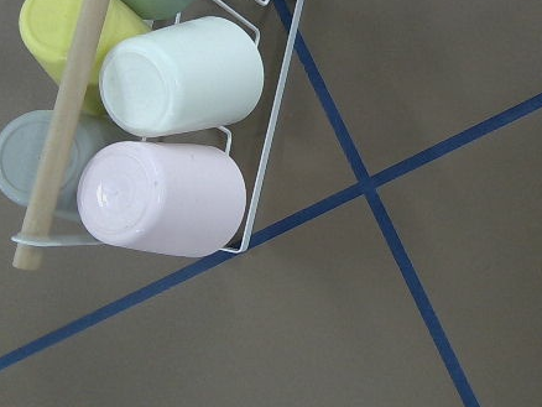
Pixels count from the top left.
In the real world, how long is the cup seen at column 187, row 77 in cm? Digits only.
10.2
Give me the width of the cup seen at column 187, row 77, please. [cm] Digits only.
6.3
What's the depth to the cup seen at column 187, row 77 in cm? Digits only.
32.6
